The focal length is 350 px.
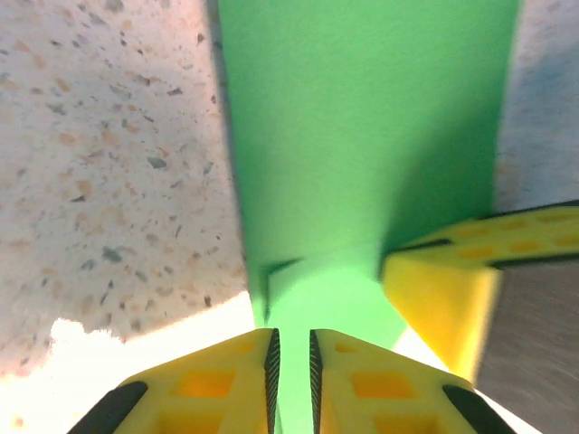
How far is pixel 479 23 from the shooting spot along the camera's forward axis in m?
0.11

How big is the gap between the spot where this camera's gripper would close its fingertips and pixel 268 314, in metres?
0.02

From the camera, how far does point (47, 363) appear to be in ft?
0.30

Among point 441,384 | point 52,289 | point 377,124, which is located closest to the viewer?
point 441,384

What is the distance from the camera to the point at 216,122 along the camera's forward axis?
3.56 inches

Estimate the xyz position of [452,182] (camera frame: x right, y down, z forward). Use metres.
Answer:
(0.059, -0.012, 0.126)

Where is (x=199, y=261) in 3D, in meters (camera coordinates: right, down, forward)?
(-0.025, 0.013, 0.099)

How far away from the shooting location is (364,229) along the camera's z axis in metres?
0.12

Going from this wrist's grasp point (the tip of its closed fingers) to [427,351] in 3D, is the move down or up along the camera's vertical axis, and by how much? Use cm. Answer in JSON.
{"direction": "down", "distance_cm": 2.2}

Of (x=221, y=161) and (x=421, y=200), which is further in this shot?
(x=421, y=200)

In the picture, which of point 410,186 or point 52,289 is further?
point 410,186

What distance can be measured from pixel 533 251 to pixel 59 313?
122 mm

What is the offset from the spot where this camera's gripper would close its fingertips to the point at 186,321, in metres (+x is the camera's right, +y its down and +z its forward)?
(-0.031, -0.004, 0.009)

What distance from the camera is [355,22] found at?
0.317 feet

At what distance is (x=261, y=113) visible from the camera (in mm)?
94

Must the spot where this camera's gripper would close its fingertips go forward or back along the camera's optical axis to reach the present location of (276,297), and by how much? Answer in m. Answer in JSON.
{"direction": "forward", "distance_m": 0.019}

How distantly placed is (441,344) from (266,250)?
0.06 m

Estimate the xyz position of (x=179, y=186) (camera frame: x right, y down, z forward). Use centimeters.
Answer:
(-2.9, -0.8, 9.1)

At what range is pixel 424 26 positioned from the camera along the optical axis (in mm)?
105

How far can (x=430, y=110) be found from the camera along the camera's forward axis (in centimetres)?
11.4

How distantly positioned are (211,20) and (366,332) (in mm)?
112

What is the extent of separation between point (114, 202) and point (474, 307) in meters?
0.10

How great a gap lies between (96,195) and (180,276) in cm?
3.0

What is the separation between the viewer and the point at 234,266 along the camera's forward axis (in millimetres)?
103

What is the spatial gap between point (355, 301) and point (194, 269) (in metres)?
0.06

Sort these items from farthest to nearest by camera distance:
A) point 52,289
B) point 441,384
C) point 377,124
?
point 377,124 → point 52,289 → point 441,384

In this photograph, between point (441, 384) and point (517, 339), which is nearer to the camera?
point (441, 384)
